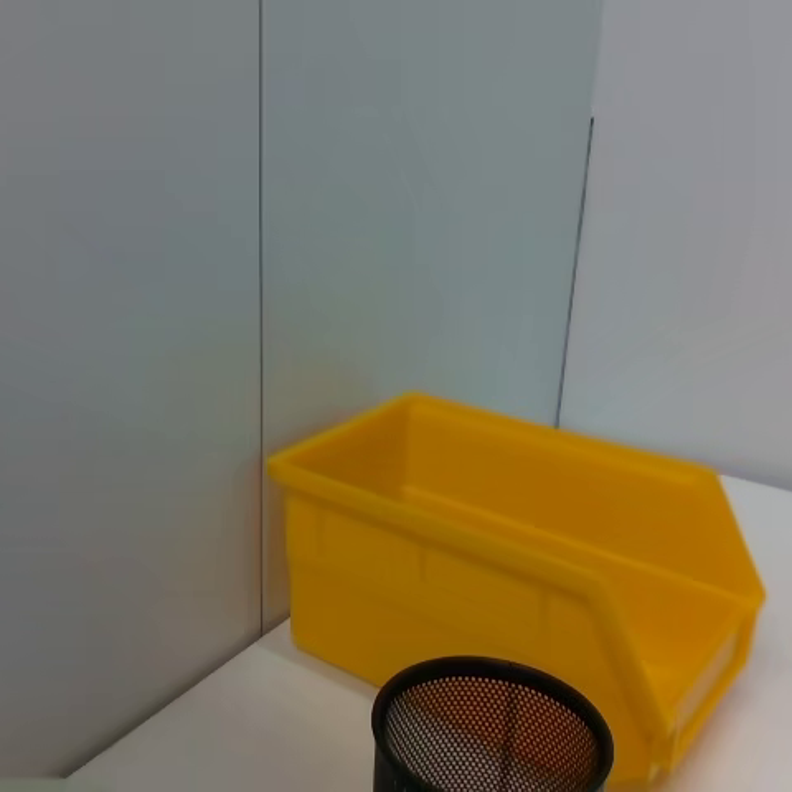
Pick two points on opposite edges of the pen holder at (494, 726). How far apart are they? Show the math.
Real size ≈ 8.1 cm
Edges: (372, 724), (606, 724)
Size in pixels = 606 − 372 = 234 px
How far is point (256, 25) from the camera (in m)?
0.477
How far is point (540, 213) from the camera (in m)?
0.764
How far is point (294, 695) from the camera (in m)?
0.539
